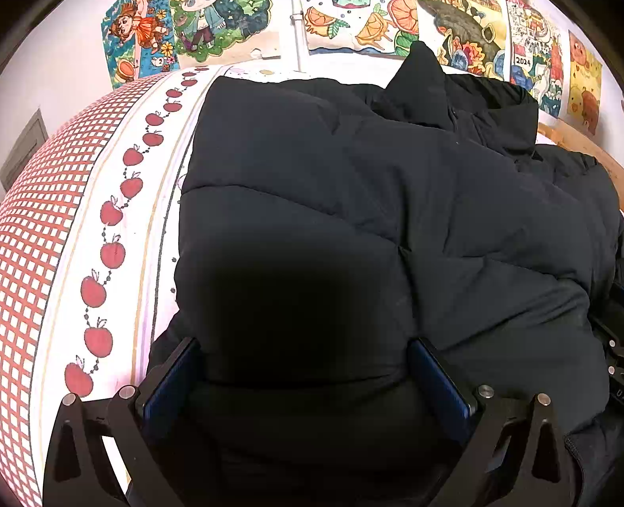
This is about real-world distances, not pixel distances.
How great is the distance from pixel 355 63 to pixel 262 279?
570 mm

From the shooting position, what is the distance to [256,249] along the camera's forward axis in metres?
0.099

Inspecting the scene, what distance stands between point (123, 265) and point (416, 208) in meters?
0.168

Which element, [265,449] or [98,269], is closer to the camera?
[265,449]

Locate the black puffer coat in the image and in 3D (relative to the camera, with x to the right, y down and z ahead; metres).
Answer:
(350, 201), at (0.019, -0.026, 0.118)

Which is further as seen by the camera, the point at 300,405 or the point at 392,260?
the point at 392,260

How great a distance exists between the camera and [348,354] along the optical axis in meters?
0.095

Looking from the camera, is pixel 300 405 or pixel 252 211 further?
pixel 252 211

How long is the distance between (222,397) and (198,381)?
0.014 metres

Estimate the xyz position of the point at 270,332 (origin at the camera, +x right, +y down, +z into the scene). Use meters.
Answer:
(-0.017, 0.032, 0.095)

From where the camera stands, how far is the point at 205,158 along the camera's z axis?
0.384 feet

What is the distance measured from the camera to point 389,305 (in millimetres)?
104

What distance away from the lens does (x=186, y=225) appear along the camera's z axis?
4.17 inches

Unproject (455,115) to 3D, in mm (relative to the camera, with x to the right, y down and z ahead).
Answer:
(160, -157, 207)

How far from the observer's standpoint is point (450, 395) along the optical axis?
2.53 inches

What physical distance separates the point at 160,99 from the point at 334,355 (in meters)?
0.258

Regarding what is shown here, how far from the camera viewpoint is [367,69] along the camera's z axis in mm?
436

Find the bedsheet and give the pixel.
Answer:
(124, 216)

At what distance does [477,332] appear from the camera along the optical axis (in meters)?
0.102
